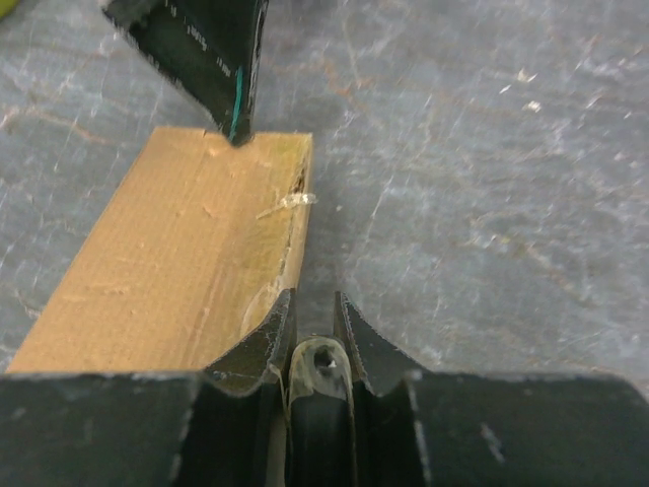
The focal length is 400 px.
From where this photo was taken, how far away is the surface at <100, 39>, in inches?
about 11.8 in
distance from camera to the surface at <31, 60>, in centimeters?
about 29.6 cm
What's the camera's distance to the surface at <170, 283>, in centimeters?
about 18.3 cm
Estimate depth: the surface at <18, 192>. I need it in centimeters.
about 27.0 cm
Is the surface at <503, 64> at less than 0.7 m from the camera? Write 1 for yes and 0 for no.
1
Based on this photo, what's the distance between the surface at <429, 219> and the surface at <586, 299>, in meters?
about 0.107 m
